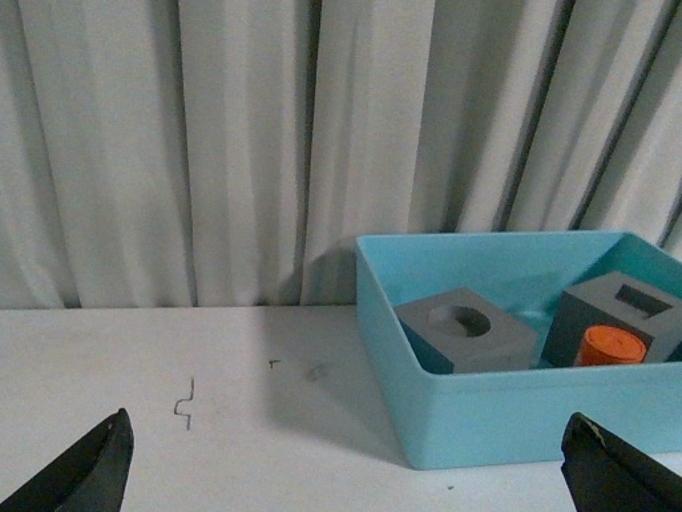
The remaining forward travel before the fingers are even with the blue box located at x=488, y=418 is 214 mm.
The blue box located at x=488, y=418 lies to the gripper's right.
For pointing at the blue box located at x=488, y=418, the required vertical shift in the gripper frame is down.
